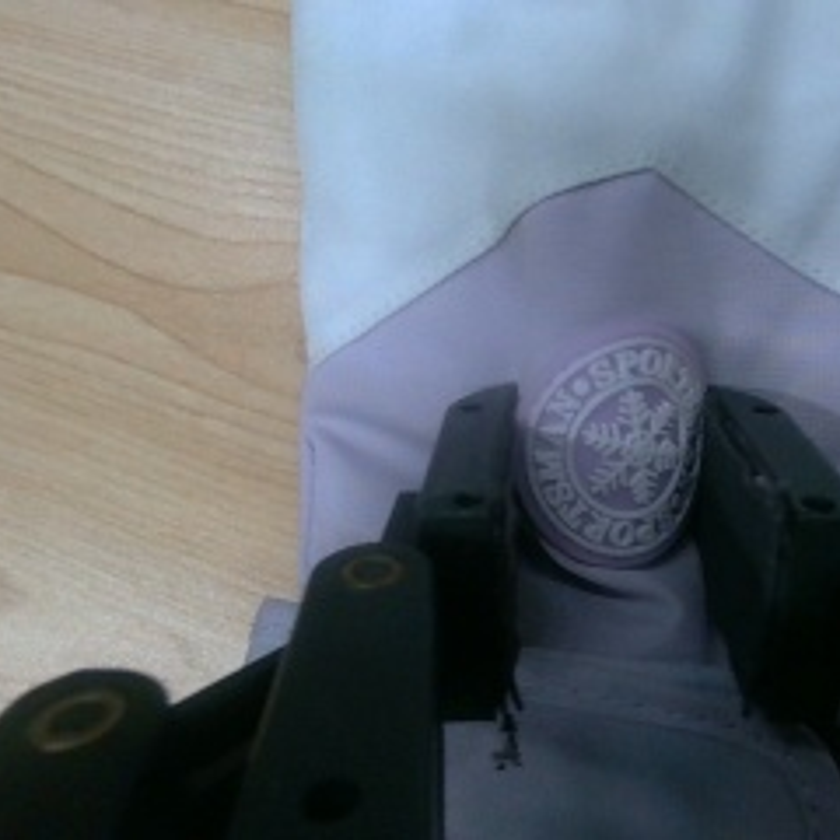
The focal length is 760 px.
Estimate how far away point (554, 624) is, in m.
0.092
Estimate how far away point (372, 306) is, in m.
0.097
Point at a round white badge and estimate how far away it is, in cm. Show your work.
Location: (617, 442)
Edges: (597, 566), (622, 340)
Size in pixels = sqrt((622 - 597)**2 + (566 - 340)**2) = 227 px
Actual size ~ 2.8 cm
Depth = focal length * actual size / size in pixels = 760 * 2.8 / 227 = 9.4 cm
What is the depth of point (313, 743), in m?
0.051
